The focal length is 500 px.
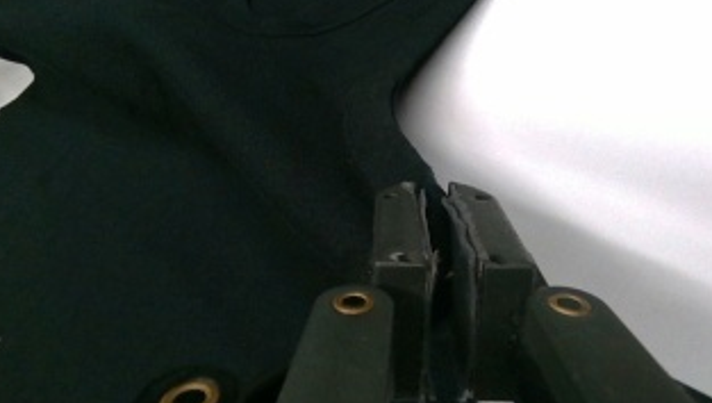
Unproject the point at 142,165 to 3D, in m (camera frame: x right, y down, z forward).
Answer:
(-0.107, -0.019, 0.255)

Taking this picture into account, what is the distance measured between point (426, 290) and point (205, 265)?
0.143 meters

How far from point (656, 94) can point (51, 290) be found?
10.39 inches

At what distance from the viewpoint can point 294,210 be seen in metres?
0.189

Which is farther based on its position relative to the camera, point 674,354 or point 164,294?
point 164,294

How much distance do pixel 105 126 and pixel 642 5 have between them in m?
0.276

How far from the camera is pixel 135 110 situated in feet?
0.898

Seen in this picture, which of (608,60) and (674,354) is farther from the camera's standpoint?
(608,60)

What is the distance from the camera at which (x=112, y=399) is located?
18.6 cm

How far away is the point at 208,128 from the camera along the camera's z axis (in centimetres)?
23.0

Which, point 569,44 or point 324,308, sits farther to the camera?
point 569,44

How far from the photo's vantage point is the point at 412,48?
0.217 metres

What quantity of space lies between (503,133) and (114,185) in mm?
193

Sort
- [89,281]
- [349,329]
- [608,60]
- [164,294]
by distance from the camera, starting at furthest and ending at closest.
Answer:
[89,281] > [164,294] > [608,60] > [349,329]

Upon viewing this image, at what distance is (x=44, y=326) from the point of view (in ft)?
0.728

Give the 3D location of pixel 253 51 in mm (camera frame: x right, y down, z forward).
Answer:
(-52, -77, 252)

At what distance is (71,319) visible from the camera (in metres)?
0.217

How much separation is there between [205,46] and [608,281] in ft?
0.707

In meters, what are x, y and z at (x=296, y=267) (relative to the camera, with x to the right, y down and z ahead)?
(-0.021, 0.024, 0.181)

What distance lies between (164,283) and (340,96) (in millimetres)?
106

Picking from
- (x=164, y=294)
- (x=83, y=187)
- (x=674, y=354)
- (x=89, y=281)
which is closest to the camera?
(x=674, y=354)

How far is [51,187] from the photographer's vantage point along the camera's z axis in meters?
0.281

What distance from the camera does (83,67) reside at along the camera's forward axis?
0.292 m
